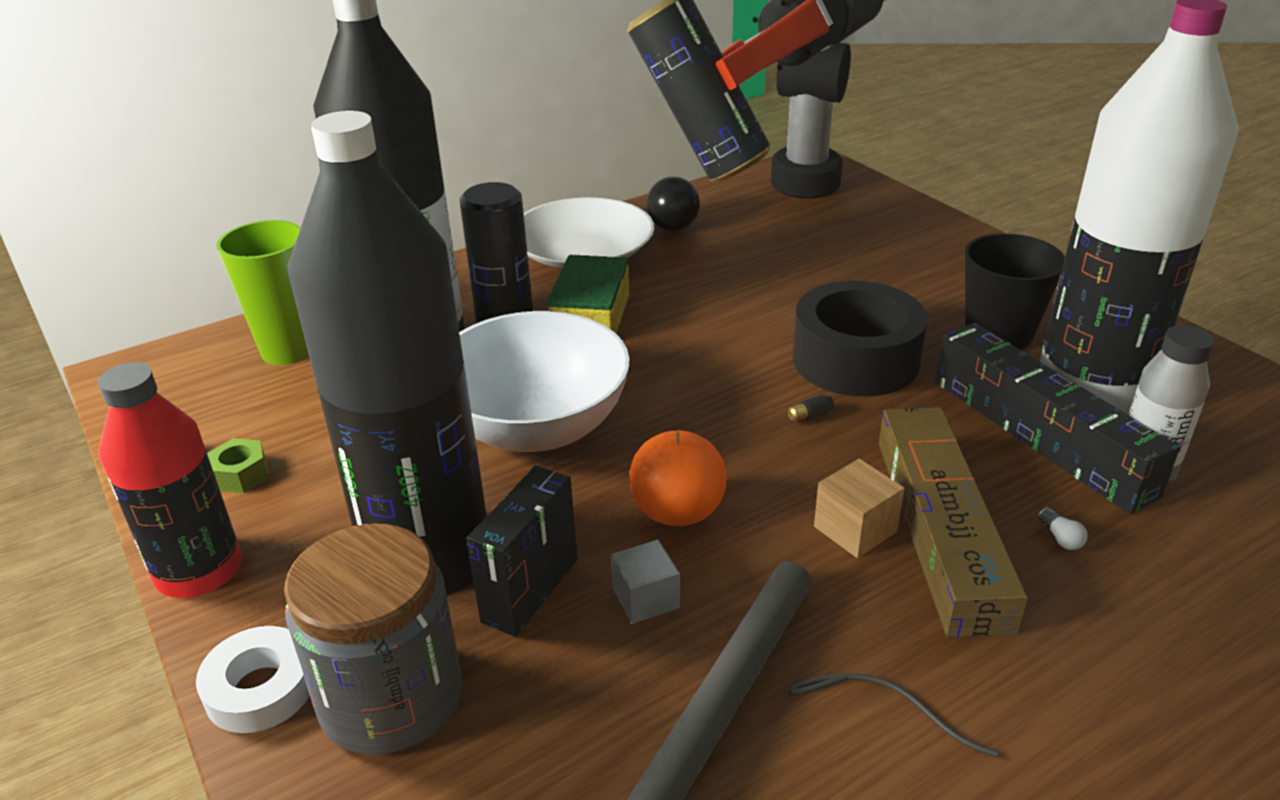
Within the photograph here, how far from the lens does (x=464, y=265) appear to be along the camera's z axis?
105.8 cm

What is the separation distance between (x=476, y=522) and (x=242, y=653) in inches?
6.35

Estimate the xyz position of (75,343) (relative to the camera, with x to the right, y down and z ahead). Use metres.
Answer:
(-0.606, -0.061, 1.116)

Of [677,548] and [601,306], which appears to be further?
[601,306]

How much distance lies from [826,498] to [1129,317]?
0.268 metres

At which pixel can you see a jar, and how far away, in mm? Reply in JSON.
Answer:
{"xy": [374, 637], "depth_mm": 537}

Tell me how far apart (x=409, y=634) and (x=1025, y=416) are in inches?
19.52

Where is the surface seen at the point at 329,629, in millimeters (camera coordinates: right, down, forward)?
(-158, 117, 530)

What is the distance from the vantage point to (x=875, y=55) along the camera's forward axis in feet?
11.460

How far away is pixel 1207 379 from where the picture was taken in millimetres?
720

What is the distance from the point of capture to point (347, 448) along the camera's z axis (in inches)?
24.38

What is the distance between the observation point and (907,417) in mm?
778

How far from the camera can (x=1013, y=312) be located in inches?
34.50

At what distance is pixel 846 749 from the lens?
1.928ft

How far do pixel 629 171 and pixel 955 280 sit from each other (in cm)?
54.3

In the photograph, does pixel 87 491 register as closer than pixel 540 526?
No

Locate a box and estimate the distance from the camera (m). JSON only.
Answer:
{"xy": [523, 549], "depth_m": 0.637}

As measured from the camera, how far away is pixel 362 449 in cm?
61.3

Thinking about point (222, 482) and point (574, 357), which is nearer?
point (222, 482)
